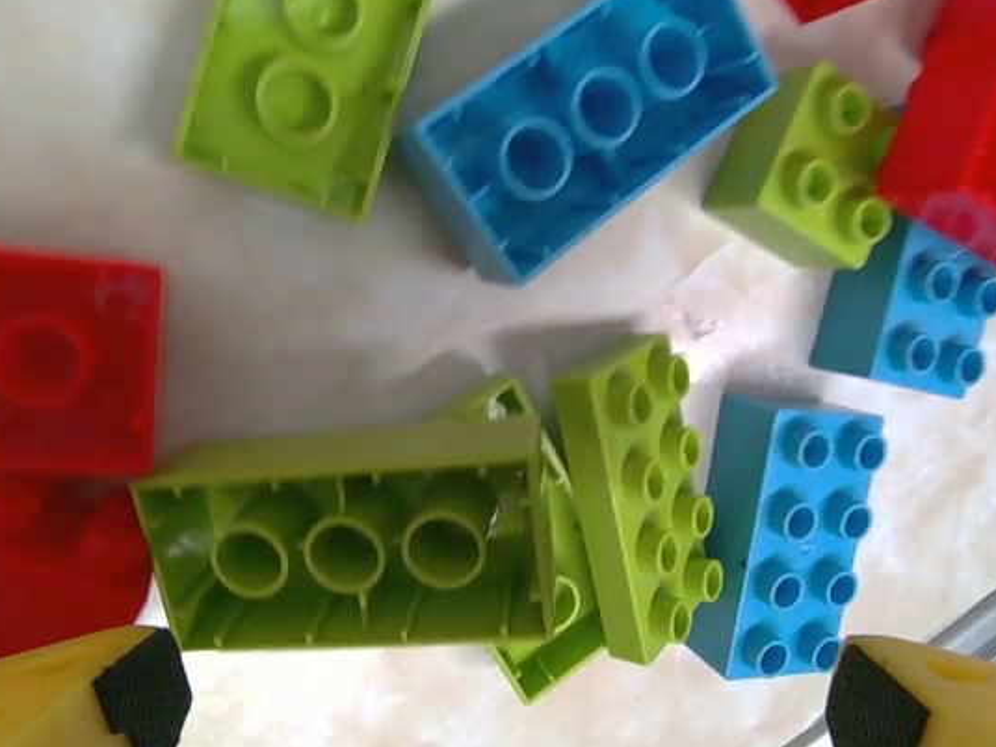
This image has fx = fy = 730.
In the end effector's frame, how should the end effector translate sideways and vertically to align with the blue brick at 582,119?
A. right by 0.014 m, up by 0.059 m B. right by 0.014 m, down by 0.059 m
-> A. right by 0.014 m, up by 0.059 m
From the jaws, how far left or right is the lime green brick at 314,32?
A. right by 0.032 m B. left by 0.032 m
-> B. left by 0.032 m
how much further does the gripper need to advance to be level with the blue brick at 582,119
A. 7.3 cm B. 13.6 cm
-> A. 7.3 cm
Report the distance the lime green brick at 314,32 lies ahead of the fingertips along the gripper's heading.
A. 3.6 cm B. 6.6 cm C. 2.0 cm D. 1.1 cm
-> B. 6.6 cm
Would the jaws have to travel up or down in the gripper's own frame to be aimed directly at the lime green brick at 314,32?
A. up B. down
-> A. up
